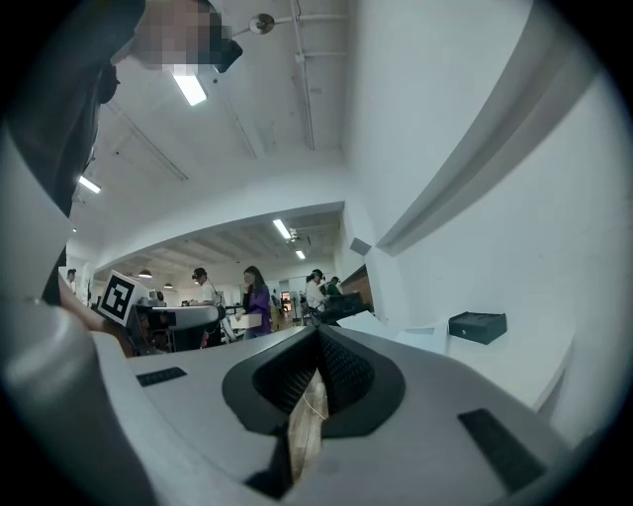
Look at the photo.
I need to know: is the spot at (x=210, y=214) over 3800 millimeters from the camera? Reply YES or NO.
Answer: NO
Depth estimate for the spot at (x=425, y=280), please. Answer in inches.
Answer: I'd say 36.5 inches.
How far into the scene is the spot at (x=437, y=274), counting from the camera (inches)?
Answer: Its depth is about 31.4 inches.
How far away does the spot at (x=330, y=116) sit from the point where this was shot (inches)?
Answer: It's roughly 59.0 inches from the lens.
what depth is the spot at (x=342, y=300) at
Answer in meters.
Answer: Depth: 1.338 meters.
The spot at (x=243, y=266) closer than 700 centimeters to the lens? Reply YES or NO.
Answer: YES
